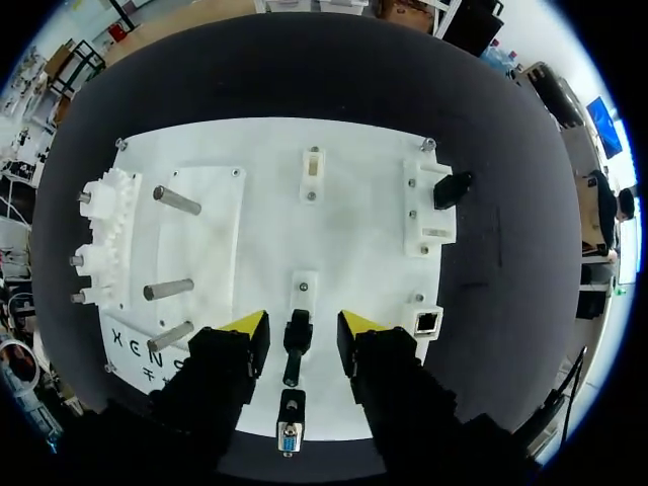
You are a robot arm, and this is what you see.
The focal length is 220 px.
Input: Is it more than 29 cm from the camera to the spot at pixel (315, 85)?
Output: No
Input: Along the camera's depth axis, how much farther is the spot at pixel (369, 106) than the spot at pixel (223, 309)?
Output: 2.8 cm
Input: Find out if the spot at pixel (474, 347) is farther than 7.6 cm from the camera
Output: Yes
Input: From this vantage point, how far off is the spot at pixel (406, 100)?
Output: 15.1 cm
Input: Depth of the spot at pixel (352, 147) from the viewer?
Output: 13.7 cm
Input: What's the depth of the spot at pixel (415, 172) in this frame?
Output: 11.7 cm
